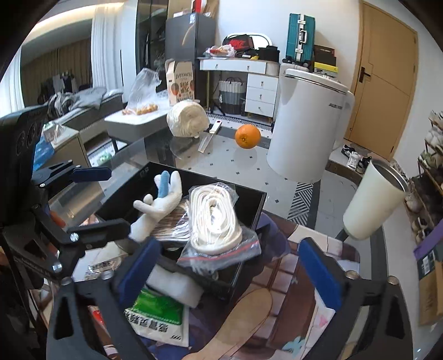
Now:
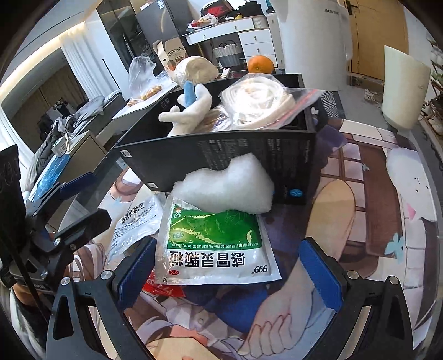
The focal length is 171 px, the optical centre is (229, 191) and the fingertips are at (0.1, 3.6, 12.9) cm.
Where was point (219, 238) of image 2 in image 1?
[155, 312]
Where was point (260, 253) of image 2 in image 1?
[178, 328]
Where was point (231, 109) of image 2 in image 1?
[192, 219]
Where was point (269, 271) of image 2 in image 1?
[181, 340]
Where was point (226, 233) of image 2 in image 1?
[160, 310]
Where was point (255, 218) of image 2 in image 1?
[182, 306]
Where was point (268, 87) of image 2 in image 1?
[227, 211]
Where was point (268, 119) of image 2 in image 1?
[214, 251]
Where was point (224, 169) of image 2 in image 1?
[170, 273]
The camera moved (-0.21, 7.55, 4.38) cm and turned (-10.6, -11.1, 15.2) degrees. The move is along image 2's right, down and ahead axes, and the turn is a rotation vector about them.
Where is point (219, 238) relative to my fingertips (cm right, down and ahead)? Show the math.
Match in image 1: (155, 312)
Lens distortion: too large to triangulate
Depth by eye ≈ 11.4 cm
Right of the camera = (x - centre x) · depth / focal length = (219 - 229) · 11.4 / 171 = -0.7 cm
Down from the camera = (y - centre y) · depth / focal length = (238 - 191) · 11.4 / 171 = 3.1 cm
From the fingertips = (right, down, depth) - fingertips = (-0.7, 3.1, 11.4) - (0.1, 3.6, 12.9) = (-0.8, -0.5, -1.5) cm
Would the fingertips close on that exact spot? yes
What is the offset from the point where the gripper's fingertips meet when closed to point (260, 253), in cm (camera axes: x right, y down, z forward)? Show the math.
Match in image 1: (178, 328)
Lens distortion: too large to triangulate
Depth by eye ≈ 11.0 cm
Right of the camera ≈ 2.1 cm
Down from the camera ≈ 4.2 cm
From the fingertips = (right, down, depth) - fingertips = (2.1, 4.2, 11.0) - (0.1, 3.6, 12.9) = (2.0, 0.6, -1.9) cm
Would the fingertips close on that exact spot? yes
